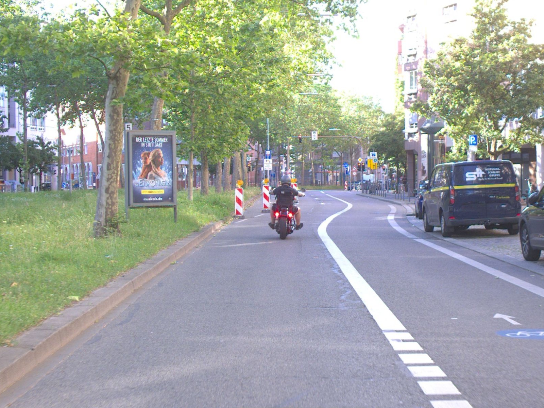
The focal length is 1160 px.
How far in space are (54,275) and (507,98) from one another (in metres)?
35.7

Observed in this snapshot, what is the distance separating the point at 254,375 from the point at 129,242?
12.3 meters

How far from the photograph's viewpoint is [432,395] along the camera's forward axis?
26.4 ft

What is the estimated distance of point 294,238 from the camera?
2829 centimetres

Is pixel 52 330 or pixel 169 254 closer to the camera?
pixel 52 330

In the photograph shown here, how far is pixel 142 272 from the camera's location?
1658 centimetres

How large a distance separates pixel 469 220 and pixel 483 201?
1.97ft

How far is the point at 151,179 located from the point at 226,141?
1625cm

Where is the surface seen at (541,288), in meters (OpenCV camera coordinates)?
(3.70, 1.16, 15.94)

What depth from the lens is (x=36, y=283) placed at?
13.7m

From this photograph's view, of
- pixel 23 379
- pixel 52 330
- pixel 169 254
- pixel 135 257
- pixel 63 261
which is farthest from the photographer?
pixel 169 254

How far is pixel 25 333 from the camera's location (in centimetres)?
973

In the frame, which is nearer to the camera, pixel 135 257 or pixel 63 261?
pixel 63 261

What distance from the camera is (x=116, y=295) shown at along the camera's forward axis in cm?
1342

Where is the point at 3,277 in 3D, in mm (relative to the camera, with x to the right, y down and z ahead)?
(-3128, 859, 13652)

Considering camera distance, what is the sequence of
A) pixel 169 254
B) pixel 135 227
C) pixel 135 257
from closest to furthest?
pixel 135 257 < pixel 169 254 < pixel 135 227

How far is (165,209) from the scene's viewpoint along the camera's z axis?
31970 millimetres

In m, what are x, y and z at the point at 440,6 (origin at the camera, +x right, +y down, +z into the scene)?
(11.48, -13.39, 79.21)

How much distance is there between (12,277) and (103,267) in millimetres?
2082

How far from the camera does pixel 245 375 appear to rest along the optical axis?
8827mm

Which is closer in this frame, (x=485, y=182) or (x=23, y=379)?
(x=23, y=379)

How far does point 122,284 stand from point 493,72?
33.3 m

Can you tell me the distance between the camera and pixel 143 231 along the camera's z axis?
24.7 m
